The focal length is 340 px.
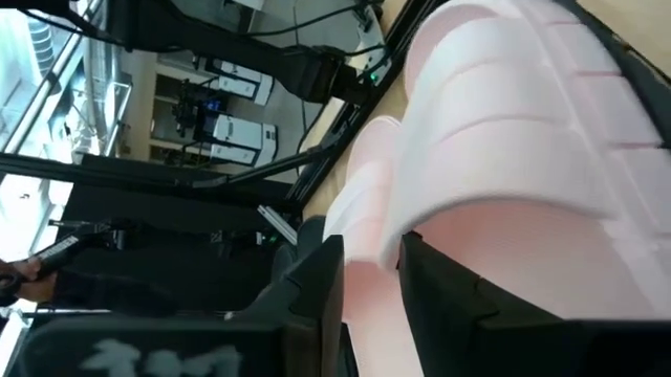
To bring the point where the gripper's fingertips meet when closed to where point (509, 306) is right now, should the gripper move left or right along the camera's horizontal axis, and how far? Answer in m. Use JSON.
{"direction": "right", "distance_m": 0.021}

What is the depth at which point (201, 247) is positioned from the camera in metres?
0.940

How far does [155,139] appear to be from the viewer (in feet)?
13.650

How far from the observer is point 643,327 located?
0.034m

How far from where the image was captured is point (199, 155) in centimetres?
408.2

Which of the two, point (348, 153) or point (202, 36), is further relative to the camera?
point (348, 153)

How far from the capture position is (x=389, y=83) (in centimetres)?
58.0

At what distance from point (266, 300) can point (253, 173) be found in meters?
0.713

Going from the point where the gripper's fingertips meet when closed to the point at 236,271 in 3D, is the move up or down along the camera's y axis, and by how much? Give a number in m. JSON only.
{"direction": "down", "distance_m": 0.215}

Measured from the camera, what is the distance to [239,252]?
98.6 centimetres

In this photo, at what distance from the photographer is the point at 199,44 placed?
1.578ft

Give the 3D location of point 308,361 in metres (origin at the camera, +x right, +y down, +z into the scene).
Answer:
(-0.004, 0.025, 0.050)

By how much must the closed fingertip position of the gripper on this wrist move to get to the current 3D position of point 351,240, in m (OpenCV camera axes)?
(-0.003, 0.007, 0.070)

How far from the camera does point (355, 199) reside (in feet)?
0.656

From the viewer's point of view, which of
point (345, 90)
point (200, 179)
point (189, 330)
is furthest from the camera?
point (200, 179)

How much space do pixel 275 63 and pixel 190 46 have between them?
121 mm

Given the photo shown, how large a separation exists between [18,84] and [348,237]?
188.85 inches

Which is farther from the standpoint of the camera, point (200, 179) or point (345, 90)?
point (200, 179)

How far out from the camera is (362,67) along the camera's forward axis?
0.626 metres

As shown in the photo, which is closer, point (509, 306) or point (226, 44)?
point (509, 306)

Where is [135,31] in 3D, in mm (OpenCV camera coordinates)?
(-269, -213, 450)

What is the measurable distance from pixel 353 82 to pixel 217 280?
2.277ft

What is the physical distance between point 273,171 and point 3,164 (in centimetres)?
48.5

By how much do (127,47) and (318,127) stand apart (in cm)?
43.4

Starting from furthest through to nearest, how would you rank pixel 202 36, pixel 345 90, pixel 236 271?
pixel 236 271
pixel 345 90
pixel 202 36

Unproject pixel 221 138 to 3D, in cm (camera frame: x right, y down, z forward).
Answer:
(-136.6, -62.4, 402.7)

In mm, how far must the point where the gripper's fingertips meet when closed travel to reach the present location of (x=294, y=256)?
275
